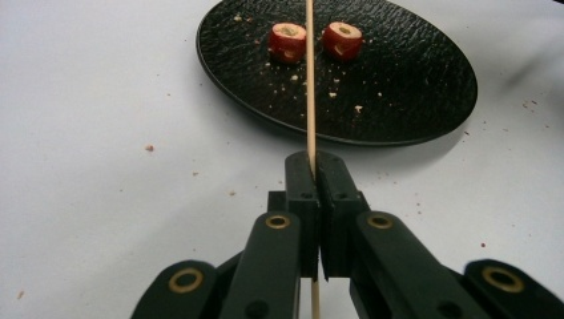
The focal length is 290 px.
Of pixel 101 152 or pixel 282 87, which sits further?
pixel 282 87

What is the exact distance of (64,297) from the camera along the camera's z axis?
0.114 metres

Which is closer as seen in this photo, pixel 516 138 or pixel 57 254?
pixel 57 254

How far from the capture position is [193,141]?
6.75 inches

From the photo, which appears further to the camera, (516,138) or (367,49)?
(367,49)

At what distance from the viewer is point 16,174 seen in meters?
0.145

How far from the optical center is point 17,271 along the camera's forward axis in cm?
11.8

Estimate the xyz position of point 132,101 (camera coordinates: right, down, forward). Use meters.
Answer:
(-0.096, -0.037, 0.186)

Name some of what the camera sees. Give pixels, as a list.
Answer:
- skewer (309,80)

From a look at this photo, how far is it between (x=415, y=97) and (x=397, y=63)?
1.80 inches

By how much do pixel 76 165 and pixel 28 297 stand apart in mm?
65

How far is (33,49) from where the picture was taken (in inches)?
8.16

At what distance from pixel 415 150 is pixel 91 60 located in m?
0.236

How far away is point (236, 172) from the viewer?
0.161 m

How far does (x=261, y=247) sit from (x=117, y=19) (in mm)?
267

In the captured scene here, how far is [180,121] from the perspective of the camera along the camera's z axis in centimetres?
18.0

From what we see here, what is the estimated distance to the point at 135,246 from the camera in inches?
5.10

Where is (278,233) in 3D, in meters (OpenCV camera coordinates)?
(0.000, 0.017, 0.067)
